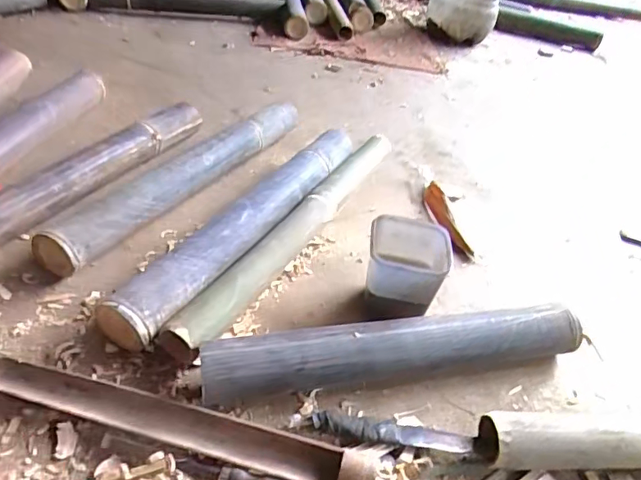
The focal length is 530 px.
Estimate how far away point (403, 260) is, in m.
0.73
